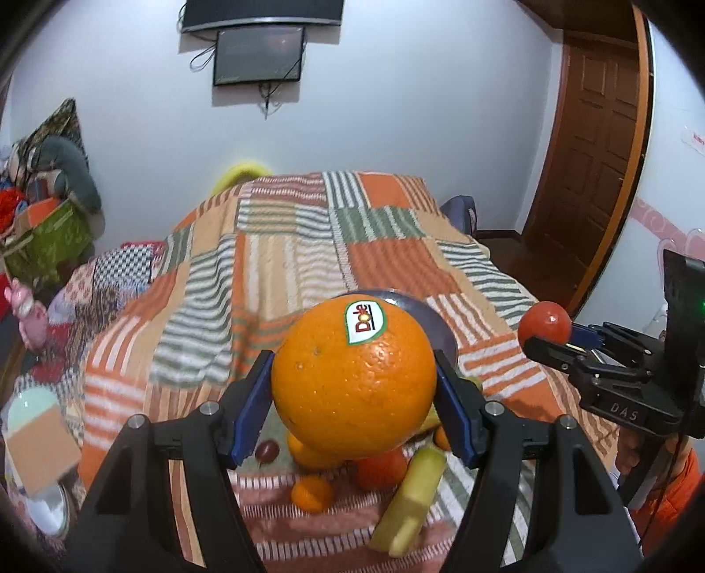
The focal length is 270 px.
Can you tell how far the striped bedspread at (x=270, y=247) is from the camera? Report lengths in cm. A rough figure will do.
47 centimeters
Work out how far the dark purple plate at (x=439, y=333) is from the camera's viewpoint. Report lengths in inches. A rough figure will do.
14 inches
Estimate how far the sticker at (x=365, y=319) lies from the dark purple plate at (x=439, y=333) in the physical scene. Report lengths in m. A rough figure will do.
0.28 meters
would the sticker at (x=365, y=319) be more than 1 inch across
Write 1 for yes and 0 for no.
0
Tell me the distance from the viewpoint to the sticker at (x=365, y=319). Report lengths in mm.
92 millimeters
